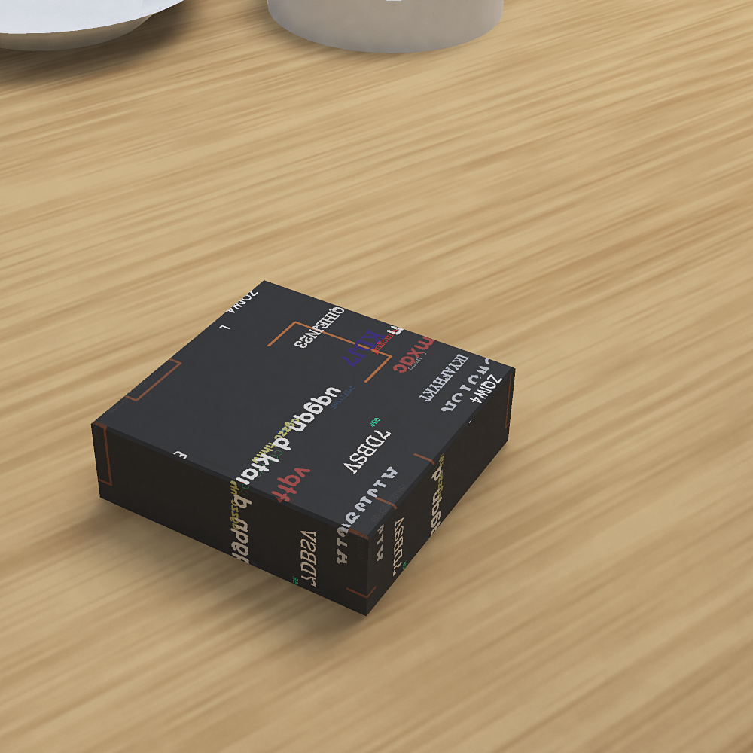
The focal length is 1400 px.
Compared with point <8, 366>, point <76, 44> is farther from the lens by 17.8cm.
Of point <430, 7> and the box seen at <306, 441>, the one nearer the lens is the box seen at <306, 441>.
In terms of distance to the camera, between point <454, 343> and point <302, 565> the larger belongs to point <454, 343>.
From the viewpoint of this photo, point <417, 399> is 37.2cm away.
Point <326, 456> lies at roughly 35.2cm from the camera.
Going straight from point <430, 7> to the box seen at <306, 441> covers 30.4cm.
